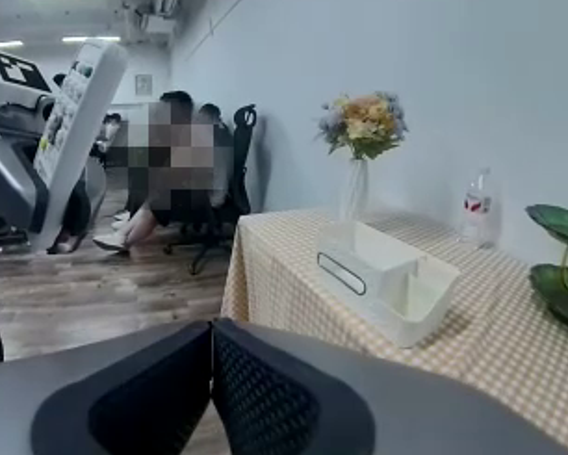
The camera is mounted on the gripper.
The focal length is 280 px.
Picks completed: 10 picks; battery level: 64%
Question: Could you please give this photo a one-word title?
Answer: Workspace

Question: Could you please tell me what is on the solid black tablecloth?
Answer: The tablecloth is actually checked in a light tan and white pattern, and it has a white bin, a vase of flowers and a bottle on it.

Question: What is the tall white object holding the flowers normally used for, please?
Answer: Displaying flowers

Question: Report the point-to-point distance between the container at [396, 275] and the spot at [455, 60].
Answer: 74.9 centimeters

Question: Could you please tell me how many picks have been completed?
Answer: So far, 10 picks have been completed.

Question: How far off is the spot at [420, 19] from whoever took this picture?
Answer: 81.7 centimeters

Question: What's the depth to the container at [396, 275]?
Answer: 45.8 centimeters

Question: does the spot at [349, 93] sit further than 200 centimeters away from the lens
Answer: no

